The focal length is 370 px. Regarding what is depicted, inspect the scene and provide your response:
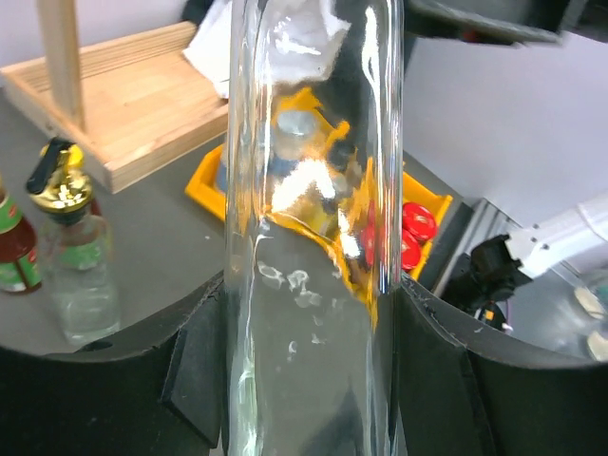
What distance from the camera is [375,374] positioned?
0.106 m

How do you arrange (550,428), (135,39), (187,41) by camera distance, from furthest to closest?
(187,41), (135,39), (550,428)

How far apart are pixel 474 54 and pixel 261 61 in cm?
76.1

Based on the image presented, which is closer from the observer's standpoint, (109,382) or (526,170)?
(109,382)

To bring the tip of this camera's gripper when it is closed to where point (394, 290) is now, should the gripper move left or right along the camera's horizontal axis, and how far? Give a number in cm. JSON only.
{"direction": "right", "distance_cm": 2.6}

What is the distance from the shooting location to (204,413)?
0.311 feet

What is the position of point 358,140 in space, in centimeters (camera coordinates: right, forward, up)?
(1.5, 10.9, 2.6)

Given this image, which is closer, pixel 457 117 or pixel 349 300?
pixel 349 300

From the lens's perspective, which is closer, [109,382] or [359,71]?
[109,382]

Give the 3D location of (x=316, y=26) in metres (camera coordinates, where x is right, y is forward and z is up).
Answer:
(0.002, 0.111, 0.061)

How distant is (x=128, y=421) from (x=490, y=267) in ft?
1.972

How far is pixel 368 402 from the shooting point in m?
0.104

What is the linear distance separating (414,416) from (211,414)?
5.4 cm

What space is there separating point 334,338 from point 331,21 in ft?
0.308

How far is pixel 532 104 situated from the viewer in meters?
0.716

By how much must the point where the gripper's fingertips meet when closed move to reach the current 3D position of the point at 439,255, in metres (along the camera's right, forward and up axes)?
(0.259, 0.590, -0.034)

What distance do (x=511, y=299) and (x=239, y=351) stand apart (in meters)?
0.754

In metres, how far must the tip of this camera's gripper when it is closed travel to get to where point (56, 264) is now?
0.250

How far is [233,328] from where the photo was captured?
0.111 meters

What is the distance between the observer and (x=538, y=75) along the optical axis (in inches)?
26.99

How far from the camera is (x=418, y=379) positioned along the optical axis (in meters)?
0.092

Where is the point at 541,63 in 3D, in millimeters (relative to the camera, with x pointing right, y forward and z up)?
(426, 671, 302)

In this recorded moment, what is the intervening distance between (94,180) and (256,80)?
1.727 feet

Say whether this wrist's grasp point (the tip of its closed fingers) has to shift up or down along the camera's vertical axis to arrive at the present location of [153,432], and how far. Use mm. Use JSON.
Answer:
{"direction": "down", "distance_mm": 19}

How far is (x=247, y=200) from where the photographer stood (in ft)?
0.354

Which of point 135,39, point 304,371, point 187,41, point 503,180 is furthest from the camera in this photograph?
point 503,180

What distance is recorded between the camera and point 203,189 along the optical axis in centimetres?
55.4
